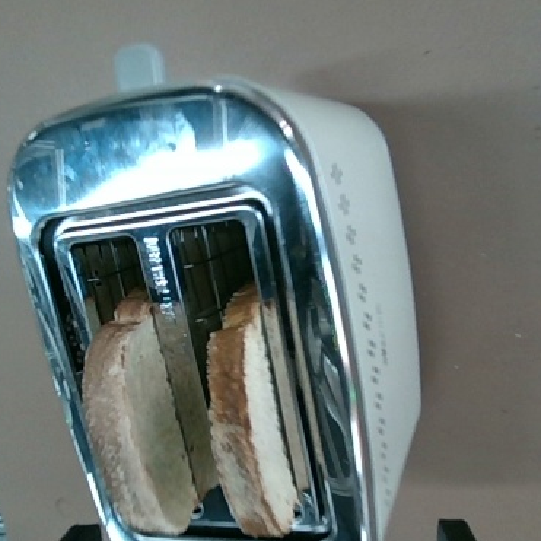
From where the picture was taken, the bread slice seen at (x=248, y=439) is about 0.208 metres away.
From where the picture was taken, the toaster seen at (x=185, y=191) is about 0.222 metres away.
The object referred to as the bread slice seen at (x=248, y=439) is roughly 0.090 metres long.
